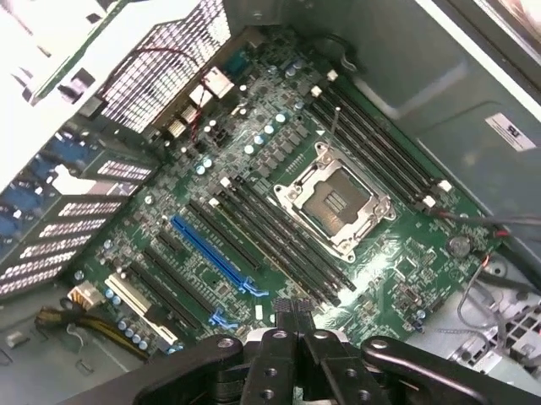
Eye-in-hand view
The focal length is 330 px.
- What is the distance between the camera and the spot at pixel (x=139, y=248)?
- 32.0 cm
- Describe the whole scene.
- The camera looks down into a computer case with a green motherboard inside. The board has a silver-framed processor socket, rows of long dark slots, some blue slots and several cables around the edges. A black gripper reaches in from the bottom of the picture.
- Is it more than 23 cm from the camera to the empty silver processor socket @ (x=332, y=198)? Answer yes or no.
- yes
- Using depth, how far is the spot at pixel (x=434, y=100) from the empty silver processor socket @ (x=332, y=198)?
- 11.8 cm
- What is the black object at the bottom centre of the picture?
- It is the black gripper that belongs to the robot or hand-held tool carrying the camera.
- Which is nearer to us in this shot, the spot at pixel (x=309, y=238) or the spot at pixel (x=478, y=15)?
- the spot at pixel (x=478, y=15)
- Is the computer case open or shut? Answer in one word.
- Open
